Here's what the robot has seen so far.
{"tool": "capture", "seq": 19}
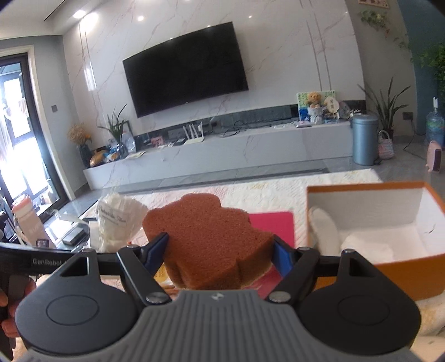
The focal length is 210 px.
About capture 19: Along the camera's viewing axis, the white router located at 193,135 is 2.1 m out.
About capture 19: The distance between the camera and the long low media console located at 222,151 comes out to 1.9 m.
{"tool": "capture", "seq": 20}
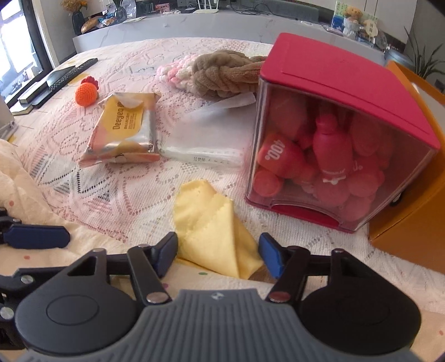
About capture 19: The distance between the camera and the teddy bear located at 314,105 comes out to 1.6 m.
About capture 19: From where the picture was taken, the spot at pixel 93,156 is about 2.3 m away.
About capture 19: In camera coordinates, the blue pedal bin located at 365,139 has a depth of 1.3 m.
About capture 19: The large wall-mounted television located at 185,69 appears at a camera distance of 1.7 m.
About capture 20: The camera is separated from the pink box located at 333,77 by 0.1 m.
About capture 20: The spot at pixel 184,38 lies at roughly 0.5 m from the camera.
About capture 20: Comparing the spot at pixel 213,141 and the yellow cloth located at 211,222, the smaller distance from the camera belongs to the yellow cloth located at 211,222.
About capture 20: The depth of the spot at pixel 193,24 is 1.3 m.
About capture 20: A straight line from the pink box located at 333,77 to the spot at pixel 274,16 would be 1.7 m long.
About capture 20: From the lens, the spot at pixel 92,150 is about 0.2 m away.
